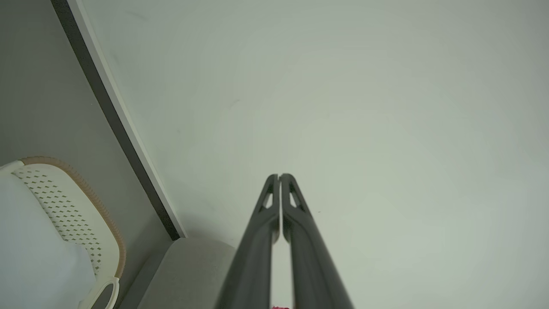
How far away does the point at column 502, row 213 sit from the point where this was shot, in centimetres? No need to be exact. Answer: 68 cm
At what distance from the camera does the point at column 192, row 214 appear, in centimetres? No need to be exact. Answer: 78 cm
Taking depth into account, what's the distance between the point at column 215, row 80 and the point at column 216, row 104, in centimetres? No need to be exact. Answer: 6 cm
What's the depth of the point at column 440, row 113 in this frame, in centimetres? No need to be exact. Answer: 53 cm
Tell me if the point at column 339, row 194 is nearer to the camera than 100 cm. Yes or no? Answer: Yes
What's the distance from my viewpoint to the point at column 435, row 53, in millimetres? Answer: 458 mm
